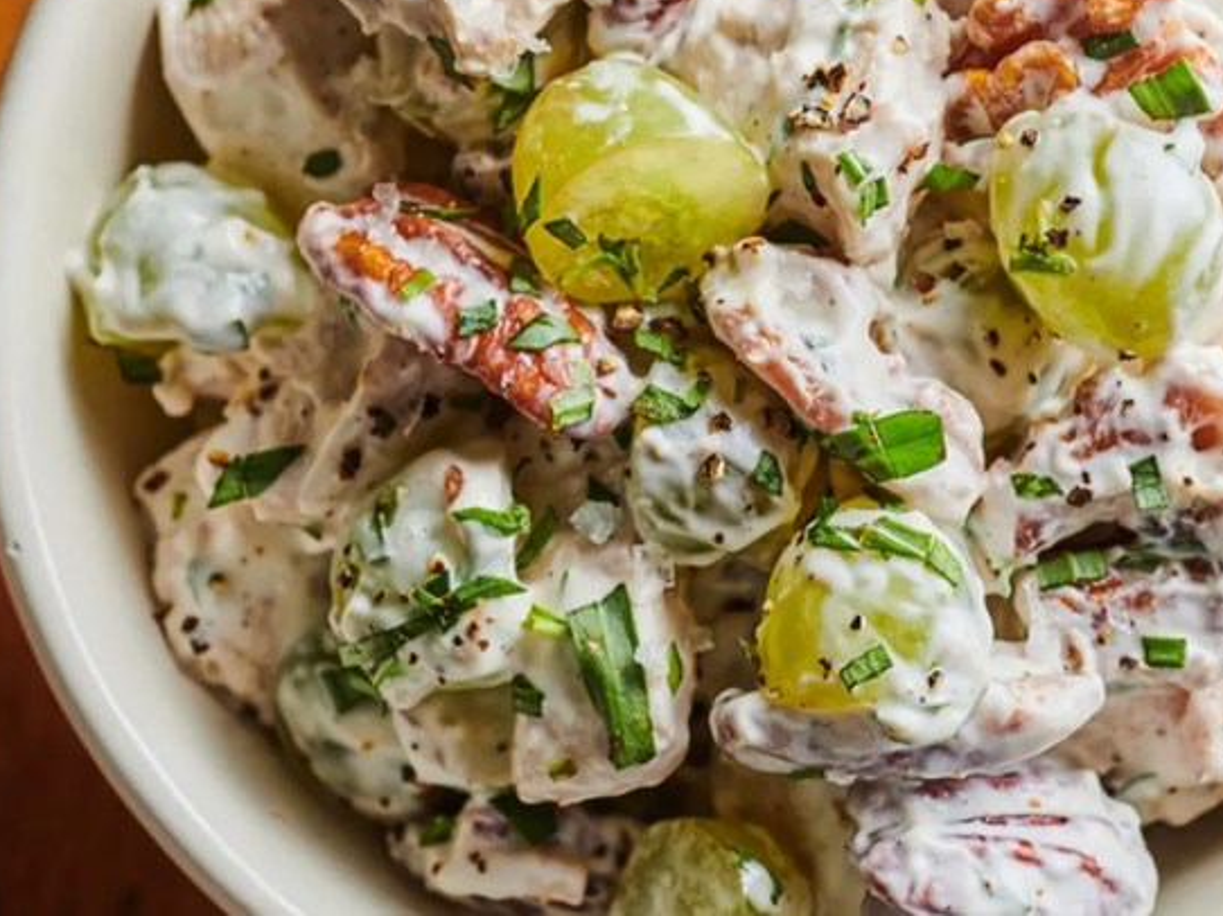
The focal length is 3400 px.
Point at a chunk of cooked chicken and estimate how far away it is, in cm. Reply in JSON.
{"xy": [274, 48], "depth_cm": 29.9}
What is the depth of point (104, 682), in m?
0.296
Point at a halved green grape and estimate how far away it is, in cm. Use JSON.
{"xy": [1106, 226], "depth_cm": 27.4}
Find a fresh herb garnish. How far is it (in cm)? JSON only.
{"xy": [614, 675], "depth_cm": 28.3}
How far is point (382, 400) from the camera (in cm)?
29.0
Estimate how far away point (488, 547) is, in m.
0.282
